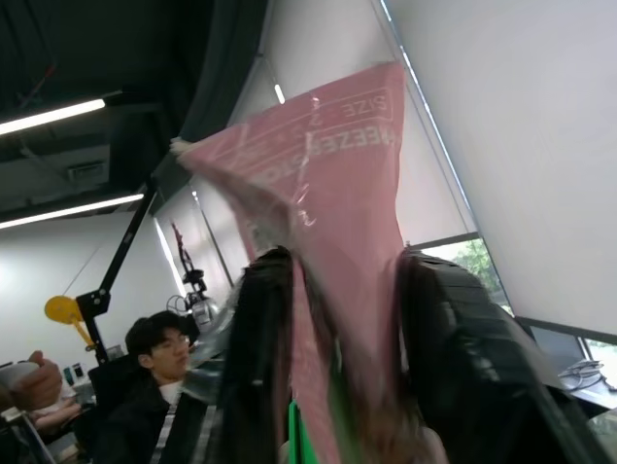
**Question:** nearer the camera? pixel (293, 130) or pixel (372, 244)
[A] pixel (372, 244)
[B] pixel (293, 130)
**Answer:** [A] pixel (372, 244)

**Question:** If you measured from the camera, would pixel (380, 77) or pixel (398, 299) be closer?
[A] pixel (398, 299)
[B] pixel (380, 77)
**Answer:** [A] pixel (398, 299)

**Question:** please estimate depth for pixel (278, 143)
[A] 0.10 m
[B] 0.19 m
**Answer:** [A] 0.10 m

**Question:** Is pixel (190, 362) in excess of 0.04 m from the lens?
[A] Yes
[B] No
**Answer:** [A] Yes

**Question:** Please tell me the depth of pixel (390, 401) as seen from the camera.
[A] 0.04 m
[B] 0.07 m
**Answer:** [B] 0.07 m

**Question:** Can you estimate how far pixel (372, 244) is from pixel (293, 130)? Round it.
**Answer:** 0.04 m

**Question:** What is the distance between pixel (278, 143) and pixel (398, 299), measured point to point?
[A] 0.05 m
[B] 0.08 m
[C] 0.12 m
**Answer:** [A] 0.05 m

